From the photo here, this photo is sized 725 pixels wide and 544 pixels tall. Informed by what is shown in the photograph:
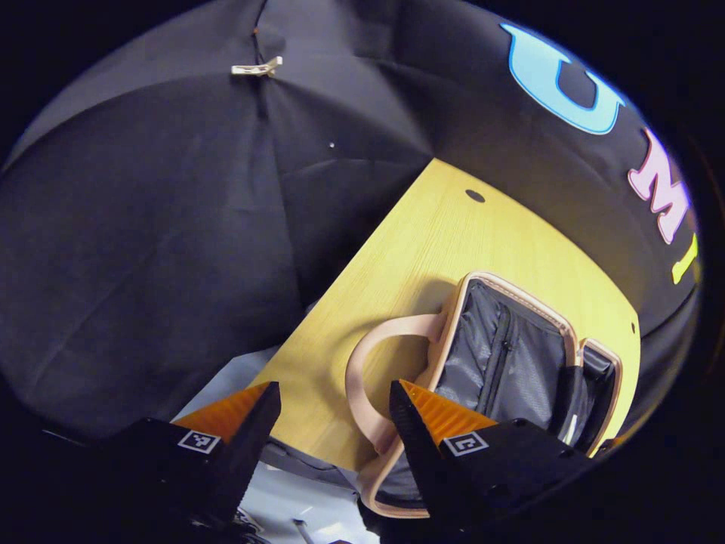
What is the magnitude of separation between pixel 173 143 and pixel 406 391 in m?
0.424

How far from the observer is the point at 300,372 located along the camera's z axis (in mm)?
219

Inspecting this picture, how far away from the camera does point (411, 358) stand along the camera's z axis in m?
0.249

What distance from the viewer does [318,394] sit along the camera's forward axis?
0.209m

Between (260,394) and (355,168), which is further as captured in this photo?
(355,168)

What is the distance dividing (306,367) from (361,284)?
0.135 metres

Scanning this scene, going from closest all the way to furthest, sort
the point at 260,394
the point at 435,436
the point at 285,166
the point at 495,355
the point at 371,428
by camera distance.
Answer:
the point at 435,436, the point at 260,394, the point at 371,428, the point at 495,355, the point at 285,166

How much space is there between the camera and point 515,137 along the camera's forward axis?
1.308 feet

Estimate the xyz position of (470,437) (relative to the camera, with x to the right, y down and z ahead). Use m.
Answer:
(0.043, 0.070, 0.064)

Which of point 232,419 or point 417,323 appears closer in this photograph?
point 232,419

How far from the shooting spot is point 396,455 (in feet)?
0.436

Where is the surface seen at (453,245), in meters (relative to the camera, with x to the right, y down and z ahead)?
(0.160, -0.052, 0.401)

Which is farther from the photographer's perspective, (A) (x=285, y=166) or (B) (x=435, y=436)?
(A) (x=285, y=166)

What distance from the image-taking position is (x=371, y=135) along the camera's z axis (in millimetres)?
488

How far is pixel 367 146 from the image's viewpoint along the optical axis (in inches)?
20.16

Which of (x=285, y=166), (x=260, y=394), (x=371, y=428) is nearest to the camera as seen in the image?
(x=260, y=394)

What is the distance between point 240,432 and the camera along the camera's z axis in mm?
68

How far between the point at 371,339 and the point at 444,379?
8.5 cm

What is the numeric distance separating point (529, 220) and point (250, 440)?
0.740 m

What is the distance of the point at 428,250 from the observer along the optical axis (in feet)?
1.232

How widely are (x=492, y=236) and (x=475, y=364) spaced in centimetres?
33.7

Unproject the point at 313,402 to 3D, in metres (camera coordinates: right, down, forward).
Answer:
(-0.045, 0.146, 0.202)

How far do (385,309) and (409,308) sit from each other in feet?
0.110
